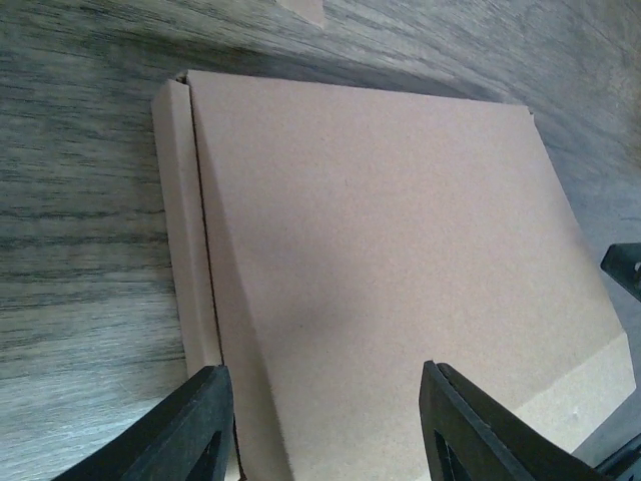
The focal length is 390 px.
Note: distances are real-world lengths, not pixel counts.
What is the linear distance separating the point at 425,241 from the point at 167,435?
0.374ft

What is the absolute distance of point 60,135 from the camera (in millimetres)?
123

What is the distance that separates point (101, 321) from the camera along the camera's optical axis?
0.436ft

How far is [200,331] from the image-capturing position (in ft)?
0.41

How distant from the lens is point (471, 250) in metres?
0.16

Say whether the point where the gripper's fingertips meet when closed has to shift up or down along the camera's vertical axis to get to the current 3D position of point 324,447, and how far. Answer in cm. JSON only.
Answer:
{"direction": "down", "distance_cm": 2.0}

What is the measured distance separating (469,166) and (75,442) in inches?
7.41

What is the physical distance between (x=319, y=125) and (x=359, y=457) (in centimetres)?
10.8

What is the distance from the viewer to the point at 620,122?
0.38 m

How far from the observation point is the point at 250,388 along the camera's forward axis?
113mm

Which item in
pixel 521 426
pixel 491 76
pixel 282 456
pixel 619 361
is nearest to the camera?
pixel 521 426

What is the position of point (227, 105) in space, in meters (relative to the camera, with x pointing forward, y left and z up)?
(0.126, 0.031, 0.044)

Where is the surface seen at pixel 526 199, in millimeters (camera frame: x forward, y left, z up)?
(197, -102, 22)

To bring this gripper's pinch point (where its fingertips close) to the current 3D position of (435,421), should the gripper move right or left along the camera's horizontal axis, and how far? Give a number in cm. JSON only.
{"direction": "right", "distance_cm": 2.3}

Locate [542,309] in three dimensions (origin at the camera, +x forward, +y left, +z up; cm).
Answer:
(17.5, -9.8, -2.9)

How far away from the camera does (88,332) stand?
13.1 centimetres

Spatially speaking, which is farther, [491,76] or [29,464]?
[491,76]

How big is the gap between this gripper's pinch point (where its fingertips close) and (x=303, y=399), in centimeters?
1.6

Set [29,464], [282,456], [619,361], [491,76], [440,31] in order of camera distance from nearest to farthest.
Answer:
[282,456] → [29,464] → [619,361] → [440,31] → [491,76]

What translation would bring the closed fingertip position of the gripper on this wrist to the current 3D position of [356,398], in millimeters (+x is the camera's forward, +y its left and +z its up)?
(20, -9, -11)

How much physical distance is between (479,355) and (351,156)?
88mm

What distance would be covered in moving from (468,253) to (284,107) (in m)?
0.09

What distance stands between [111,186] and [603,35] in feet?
1.38

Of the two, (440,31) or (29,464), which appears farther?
(440,31)

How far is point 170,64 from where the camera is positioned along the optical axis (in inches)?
5.56

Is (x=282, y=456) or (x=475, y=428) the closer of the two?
(x=475, y=428)

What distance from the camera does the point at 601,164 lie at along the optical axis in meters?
0.36
